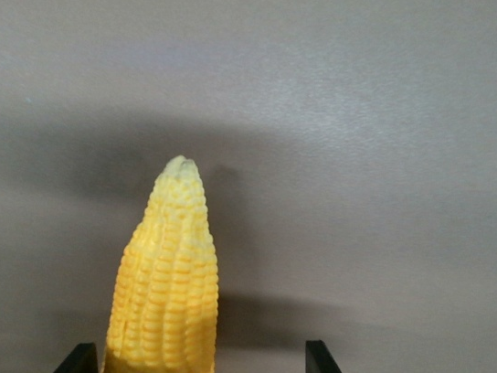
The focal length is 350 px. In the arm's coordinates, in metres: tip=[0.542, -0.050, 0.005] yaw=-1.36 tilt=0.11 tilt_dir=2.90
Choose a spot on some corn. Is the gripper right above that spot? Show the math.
Corn: pixel (157, 370)
Spot straight below the gripper: (202, 345)
Offset right in the picture ≈ -0.013 m
Offset up in the picture ≈ 0.010 m, ignoring height (the point only appears below the landing spot because of the viewpoint)
Picture right, in the arm's axes = (cos(yaw), sin(yaw)) = (cos(-1.36), sin(-1.36)) = (0.209, -0.978)
Picture up, in the arm's axes = (-sin(yaw), cos(yaw)) = (0.978, 0.209)
Move = offset right × picture right + offset up × picture up = -0.013 × (0.209, -0.978) + 0.010 × (0.978, 0.209) = (0.007, 0.015) m
Target = tip + move = (0.542, -0.050) + (0.007, 0.015) = (0.549, -0.035) m
Length of the move = √(0.007² + 0.015²) = 0.017 m
Lined up (within 0.02 m)? 0.017 < 0.02, so yes
